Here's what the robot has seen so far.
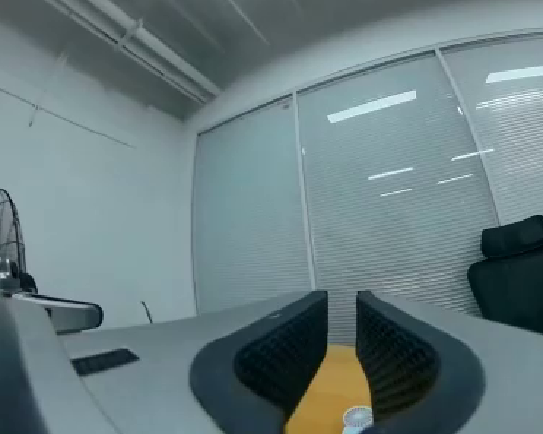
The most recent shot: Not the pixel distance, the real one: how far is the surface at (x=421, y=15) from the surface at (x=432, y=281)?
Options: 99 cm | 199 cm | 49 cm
199 cm

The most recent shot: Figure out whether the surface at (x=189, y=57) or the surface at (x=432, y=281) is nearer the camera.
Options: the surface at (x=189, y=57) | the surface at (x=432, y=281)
the surface at (x=432, y=281)

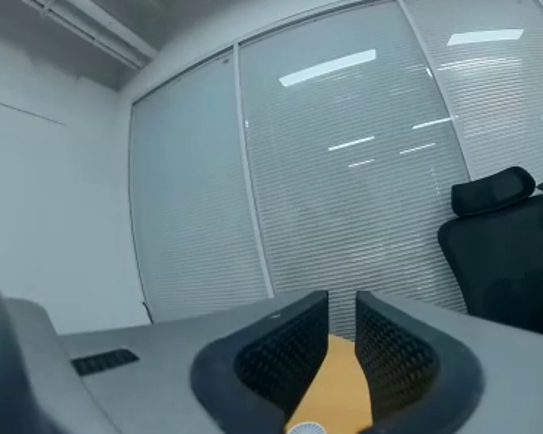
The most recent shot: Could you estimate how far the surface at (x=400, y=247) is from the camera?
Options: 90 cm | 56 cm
90 cm

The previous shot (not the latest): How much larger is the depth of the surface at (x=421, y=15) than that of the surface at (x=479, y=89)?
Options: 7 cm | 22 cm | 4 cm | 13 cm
22 cm

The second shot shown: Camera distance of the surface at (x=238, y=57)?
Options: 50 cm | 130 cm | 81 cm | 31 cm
130 cm

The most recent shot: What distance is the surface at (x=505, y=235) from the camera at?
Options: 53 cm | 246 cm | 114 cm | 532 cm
53 cm

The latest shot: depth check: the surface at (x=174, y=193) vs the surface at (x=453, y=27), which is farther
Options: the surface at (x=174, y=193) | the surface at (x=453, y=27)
the surface at (x=174, y=193)

